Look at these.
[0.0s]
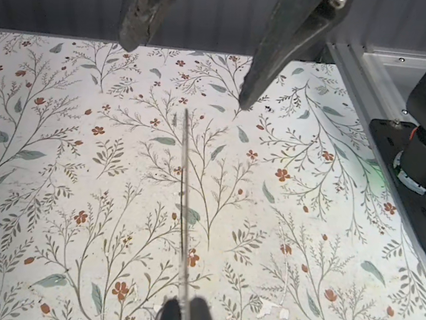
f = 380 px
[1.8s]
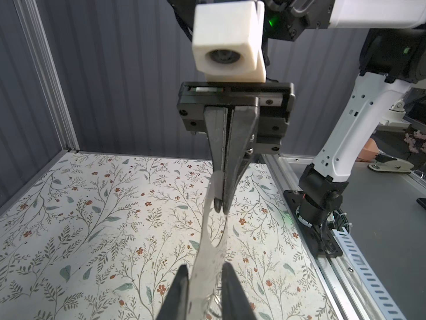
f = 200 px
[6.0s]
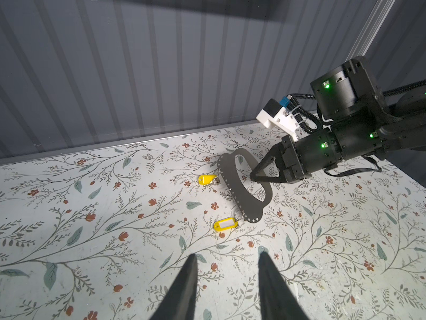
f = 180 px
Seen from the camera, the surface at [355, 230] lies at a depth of 368 millimeters.
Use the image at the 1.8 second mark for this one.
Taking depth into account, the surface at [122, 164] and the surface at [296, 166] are 616 millimeters apart.
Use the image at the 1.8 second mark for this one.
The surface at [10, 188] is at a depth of 496 millimeters.
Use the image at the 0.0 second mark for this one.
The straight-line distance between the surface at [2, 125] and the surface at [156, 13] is 405 millimeters.
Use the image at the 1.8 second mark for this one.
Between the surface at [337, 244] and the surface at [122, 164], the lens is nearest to the surface at [337, 244].
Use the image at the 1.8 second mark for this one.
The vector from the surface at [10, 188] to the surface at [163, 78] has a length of 509 millimeters.
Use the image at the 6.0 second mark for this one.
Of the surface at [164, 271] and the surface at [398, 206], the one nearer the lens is the surface at [164, 271].
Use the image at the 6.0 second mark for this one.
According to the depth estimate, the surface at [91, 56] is 386 millimeters from the camera.
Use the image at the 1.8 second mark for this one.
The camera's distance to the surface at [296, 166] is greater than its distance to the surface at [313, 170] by 288 millimeters.
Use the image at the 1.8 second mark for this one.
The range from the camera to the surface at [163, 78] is 624 millimeters.
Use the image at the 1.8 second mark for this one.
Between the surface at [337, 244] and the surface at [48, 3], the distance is 935 millimeters.
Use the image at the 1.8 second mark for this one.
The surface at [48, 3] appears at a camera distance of 511 millimeters.
